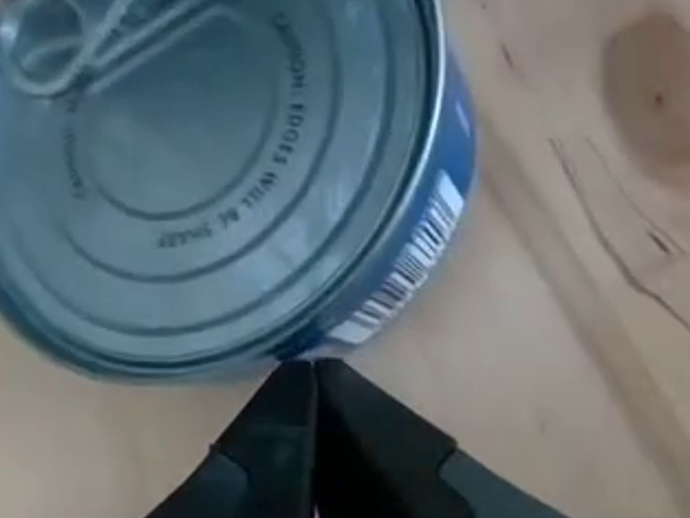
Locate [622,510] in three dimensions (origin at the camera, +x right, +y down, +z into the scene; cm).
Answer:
(4.0, 3.7, 11.0)

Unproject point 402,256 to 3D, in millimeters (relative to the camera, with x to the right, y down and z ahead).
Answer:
(7, 0, 100)

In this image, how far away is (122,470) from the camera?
0.443 feet

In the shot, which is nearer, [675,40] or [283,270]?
[283,270]

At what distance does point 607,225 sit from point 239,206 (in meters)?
0.058

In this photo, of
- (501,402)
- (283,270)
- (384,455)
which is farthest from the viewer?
(501,402)

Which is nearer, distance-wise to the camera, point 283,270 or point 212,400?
point 283,270

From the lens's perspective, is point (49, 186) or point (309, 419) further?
point (49, 186)

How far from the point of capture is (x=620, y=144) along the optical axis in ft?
0.391

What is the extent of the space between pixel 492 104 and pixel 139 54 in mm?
60

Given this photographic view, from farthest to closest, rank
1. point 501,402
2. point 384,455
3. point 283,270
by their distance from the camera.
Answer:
point 501,402 → point 283,270 → point 384,455

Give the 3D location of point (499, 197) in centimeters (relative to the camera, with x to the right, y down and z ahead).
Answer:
(2.5, -1.0, 12.3)

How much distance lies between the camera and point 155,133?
0.106 metres

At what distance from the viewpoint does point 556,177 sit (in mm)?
121

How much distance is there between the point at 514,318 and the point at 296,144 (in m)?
0.047

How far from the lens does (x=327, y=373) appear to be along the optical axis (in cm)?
9.8

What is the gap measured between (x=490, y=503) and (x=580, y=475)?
0.052 meters

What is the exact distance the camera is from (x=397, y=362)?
0.123 meters

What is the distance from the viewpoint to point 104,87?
0.110 m

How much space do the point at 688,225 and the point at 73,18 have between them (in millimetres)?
102

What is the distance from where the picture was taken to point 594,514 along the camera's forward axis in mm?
111

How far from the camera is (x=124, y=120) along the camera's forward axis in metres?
0.108

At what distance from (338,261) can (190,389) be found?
54 mm
